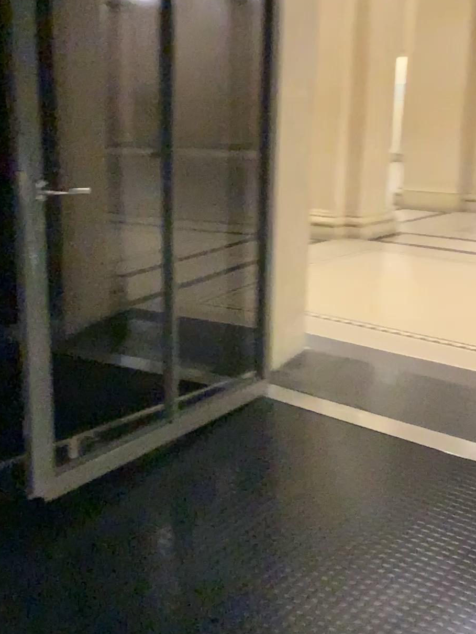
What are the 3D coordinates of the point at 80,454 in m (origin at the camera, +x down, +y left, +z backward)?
(0.49, 0.56, -2.98)

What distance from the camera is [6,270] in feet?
9.12

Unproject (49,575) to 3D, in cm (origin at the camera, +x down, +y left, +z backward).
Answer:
(78, 56, -249)

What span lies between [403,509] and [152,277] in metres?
1.23

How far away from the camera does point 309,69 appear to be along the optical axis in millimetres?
4093

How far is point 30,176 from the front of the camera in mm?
2721

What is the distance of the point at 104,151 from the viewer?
10.1 ft

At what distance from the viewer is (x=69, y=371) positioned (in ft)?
10.1

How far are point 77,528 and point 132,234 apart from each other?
3.55 feet

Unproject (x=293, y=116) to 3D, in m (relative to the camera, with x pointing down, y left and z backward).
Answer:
(-0.97, -0.27, -4.06)

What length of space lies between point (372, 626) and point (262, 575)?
37 centimetres

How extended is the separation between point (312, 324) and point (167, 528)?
7.79 ft

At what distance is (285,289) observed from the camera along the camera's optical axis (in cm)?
430

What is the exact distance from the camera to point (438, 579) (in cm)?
247

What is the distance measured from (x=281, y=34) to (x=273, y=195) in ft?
2.46

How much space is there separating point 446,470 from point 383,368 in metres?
1.13

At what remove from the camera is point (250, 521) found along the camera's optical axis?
110 inches

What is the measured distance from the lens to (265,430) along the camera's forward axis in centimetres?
346
